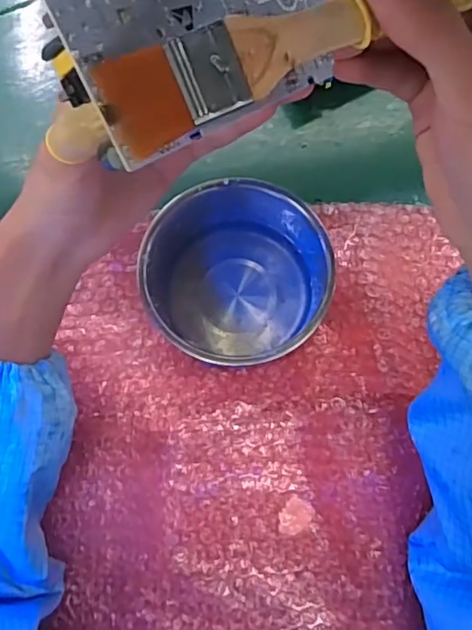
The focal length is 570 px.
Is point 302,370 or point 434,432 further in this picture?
point 302,370

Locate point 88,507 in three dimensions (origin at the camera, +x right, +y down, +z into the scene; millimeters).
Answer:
(-98, 127, 387)

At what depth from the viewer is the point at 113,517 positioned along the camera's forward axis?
15.18 inches

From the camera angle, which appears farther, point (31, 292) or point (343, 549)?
point (343, 549)

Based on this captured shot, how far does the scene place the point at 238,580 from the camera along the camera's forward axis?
375 millimetres

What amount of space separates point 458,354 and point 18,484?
0.221 m

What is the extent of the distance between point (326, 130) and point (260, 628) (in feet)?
1.215

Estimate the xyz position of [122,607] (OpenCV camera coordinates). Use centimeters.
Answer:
(-7.2, 18.5, 37.6)

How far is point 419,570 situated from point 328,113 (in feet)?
1.219

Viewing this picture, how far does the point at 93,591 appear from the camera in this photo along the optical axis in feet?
1.246

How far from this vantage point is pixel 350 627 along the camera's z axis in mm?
369

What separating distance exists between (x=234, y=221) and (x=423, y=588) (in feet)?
0.871

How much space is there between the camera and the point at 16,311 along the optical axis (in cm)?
29.7

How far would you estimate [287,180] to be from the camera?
1.585ft

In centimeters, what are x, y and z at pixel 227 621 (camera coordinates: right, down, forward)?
(-0.5, 19.0, 36.9)

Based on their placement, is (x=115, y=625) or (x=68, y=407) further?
(x=115, y=625)

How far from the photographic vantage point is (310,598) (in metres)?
0.375

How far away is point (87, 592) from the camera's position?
0.380 meters

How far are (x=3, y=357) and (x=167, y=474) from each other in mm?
136

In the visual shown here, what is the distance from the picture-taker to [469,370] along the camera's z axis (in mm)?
251

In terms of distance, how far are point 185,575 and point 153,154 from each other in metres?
0.280

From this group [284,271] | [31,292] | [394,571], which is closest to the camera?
[31,292]

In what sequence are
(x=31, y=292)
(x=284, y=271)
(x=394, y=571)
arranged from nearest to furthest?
1. (x=31, y=292)
2. (x=394, y=571)
3. (x=284, y=271)
